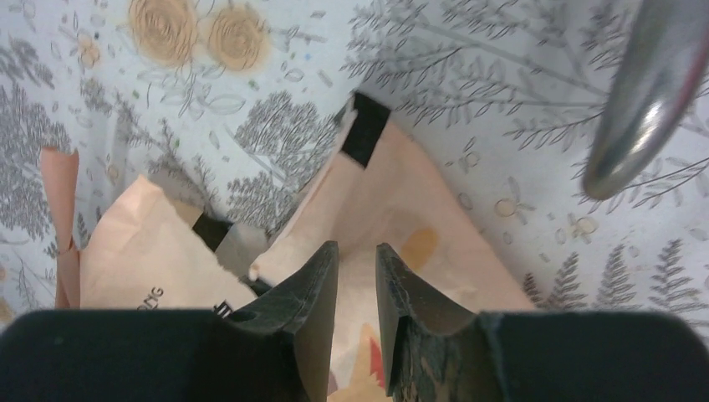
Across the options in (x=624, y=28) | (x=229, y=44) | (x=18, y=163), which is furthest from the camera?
(x=18, y=163)

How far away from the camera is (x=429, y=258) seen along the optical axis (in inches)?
6.38

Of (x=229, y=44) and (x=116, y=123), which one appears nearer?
(x=229, y=44)

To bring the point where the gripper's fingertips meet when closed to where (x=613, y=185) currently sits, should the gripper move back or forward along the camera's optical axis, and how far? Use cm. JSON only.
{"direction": "back", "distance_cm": 4.0}

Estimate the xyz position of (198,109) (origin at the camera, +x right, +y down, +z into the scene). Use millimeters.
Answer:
(-82, -49, 186)

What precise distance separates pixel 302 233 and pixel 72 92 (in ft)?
0.532

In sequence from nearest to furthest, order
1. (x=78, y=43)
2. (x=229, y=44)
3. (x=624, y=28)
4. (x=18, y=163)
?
(x=624, y=28) → (x=229, y=44) → (x=78, y=43) → (x=18, y=163)

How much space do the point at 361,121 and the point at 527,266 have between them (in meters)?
0.101

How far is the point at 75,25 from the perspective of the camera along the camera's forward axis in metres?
0.190

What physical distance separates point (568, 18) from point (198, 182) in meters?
0.189

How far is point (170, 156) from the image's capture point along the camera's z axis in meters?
0.199

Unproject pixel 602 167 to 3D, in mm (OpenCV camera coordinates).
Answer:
(74, -11, 108)

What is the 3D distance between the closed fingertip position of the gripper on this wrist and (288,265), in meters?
0.039

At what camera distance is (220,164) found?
192 millimetres

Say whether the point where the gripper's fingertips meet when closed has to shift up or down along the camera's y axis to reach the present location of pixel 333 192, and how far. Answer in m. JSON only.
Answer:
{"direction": "up", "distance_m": 0.024}

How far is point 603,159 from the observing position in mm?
107

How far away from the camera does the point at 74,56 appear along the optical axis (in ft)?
0.642

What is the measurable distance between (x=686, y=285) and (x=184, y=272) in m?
0.238

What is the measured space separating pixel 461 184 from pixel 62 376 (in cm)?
15.2

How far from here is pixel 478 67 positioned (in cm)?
14.6

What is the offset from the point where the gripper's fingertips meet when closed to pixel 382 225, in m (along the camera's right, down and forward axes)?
(0.012, -0.009, 0.013)

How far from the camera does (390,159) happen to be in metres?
0.157

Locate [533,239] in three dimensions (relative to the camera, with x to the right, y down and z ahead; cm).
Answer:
(7.9, 1.6, 16.2)

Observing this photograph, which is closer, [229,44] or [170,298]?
[229,44]

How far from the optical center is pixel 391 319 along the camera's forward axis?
0.087 meters

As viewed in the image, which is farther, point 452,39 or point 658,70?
point 452,39
